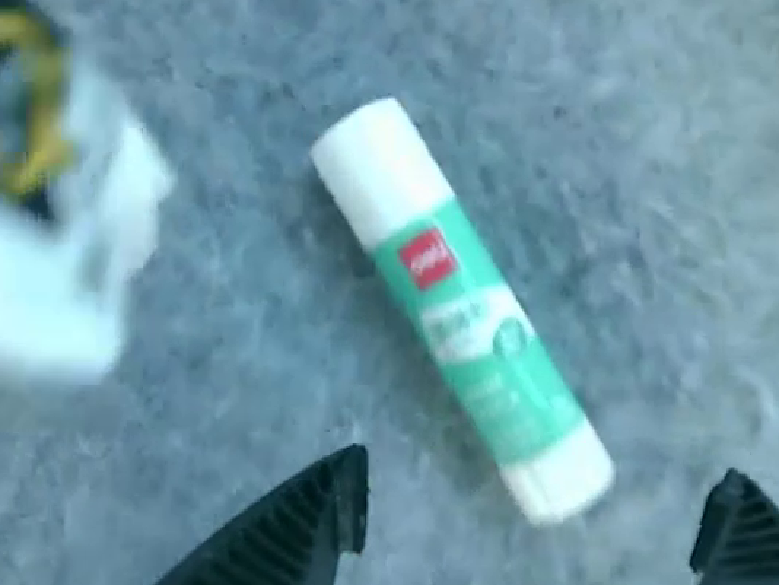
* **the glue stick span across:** 0.8 inches.
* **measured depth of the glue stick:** 5.0 inches.
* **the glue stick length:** 3.5 inches.
